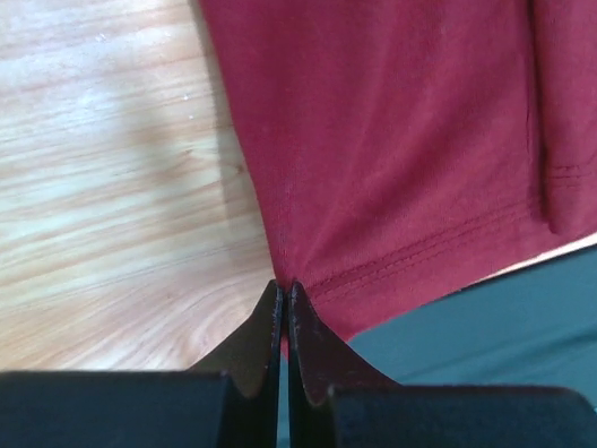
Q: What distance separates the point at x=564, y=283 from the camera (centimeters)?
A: 20.9
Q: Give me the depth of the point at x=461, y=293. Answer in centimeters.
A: 19.6
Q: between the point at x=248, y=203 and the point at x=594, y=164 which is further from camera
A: point at x=594, y=164
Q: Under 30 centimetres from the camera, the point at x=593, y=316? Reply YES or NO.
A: YES
